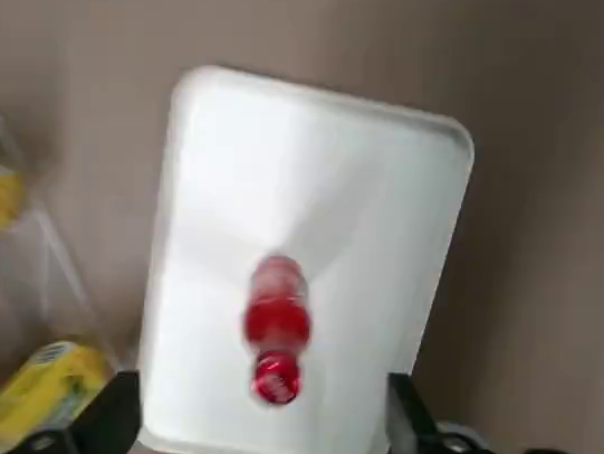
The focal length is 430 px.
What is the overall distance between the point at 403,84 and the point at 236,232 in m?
0.201

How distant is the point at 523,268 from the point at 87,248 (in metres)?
0.422

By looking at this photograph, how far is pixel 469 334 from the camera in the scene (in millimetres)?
440

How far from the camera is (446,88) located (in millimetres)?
390

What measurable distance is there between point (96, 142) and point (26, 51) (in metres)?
0.093

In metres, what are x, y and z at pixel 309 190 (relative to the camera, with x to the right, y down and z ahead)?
(0.007, -0.033, 0.402)

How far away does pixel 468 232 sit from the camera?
418 millimetres

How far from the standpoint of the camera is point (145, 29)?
369mm

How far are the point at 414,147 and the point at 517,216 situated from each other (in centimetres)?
12.1

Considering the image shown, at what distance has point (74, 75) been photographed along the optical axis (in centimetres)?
37.3

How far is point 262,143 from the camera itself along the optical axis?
392 mm

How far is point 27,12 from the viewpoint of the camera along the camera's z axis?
36.1cm

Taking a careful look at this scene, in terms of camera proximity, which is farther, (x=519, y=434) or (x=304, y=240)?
(x=519, y=434)

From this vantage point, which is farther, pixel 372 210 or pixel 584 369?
pixel 584 369

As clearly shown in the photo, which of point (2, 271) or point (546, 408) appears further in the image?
point (546, 408)

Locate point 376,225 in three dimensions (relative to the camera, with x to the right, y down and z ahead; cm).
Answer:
(7.0, -0.1, 41.2)

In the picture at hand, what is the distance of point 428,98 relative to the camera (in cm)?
39.1

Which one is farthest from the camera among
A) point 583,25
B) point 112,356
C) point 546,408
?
point 546,408

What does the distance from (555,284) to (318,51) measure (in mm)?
320

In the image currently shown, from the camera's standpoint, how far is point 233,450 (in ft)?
1.491

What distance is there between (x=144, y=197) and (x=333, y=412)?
29.0cm

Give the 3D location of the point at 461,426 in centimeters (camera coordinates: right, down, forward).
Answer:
(17.2, 21.5, 46.1)

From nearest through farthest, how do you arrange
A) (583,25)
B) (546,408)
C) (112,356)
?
1. (583,25)
2. (112,356)
3. (546,408)
